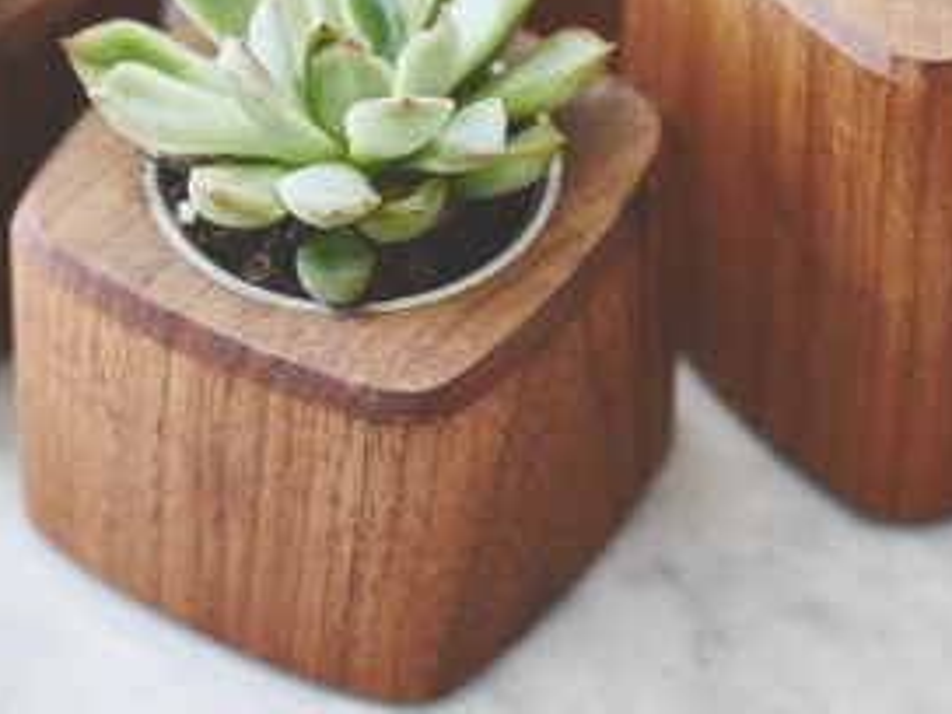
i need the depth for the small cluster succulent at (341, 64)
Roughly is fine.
81cm
